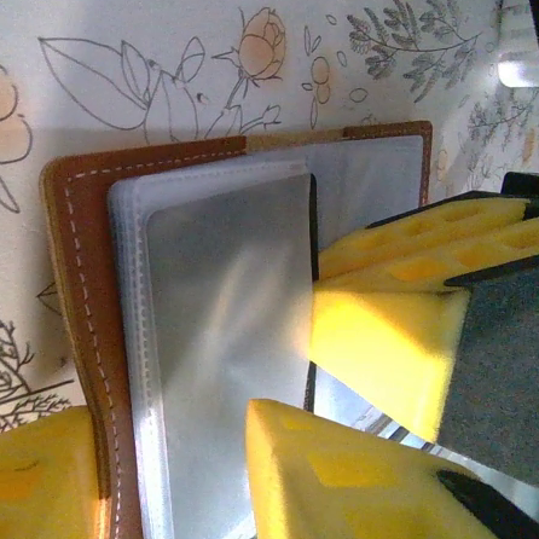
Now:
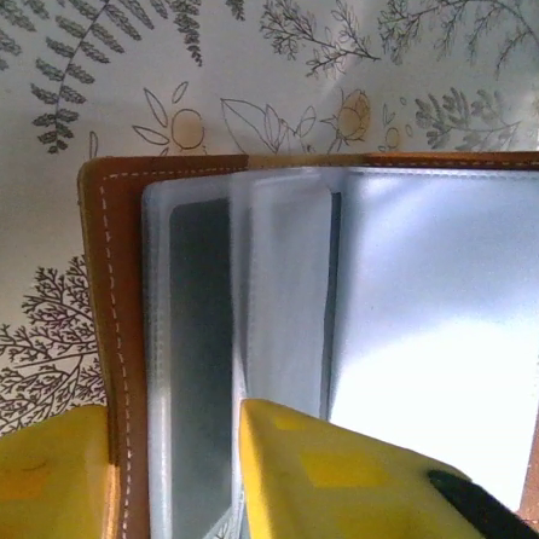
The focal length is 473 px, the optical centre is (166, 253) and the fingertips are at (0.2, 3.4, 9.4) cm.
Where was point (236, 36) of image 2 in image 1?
out of view
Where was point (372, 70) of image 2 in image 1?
out of view
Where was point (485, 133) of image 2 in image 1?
[439, 53]
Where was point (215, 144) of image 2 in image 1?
[40, 110]
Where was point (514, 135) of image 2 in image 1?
[472, 52]
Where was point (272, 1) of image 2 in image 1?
out of view
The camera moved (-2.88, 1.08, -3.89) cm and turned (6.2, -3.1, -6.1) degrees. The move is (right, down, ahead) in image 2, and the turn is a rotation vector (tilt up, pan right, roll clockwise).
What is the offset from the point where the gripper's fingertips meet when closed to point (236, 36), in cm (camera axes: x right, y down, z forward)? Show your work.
Same point in image 1: out of view, so can't triangulate
Depth by eye ~ 12.5 cm
Right of the camera = (x - centre x) * depth / focal length = (236 - 166) * 12.5 / 473 = 1.8 cm
Down from the camera = (y - centre y) * depth / focal length = (36 - 253) * 12.5 / 473 = -5.7 cm
From the fingertips = (right, down, depth) - fingertips = (1.8, -5.7, 12.5) - (0.2, 3.4, 9.4) = (1.6, -9.1, 3.1) cm
Between the fingers? no
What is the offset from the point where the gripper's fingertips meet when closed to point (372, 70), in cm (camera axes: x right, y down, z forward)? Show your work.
Same point in image 1: out of view, so can't triangulate
Depth by eye ~ 16.2 cm
Right of the camera = (x - centre x) * depth / focal length = (372 - 166) * 16.2 / 473 = 7.1 cm
Down from the camera = (y - centre y) * depth / focal length = (70 - 253) * 16.2 / 473 = -6.3 cm
From the fingertips = (right, down, depth) - fingertips = (7.1, -6.3, 16.2) - (0.2, 3.4, 9.4) = (6.9, -9.7, 6.8) cm
Between the fingers? no
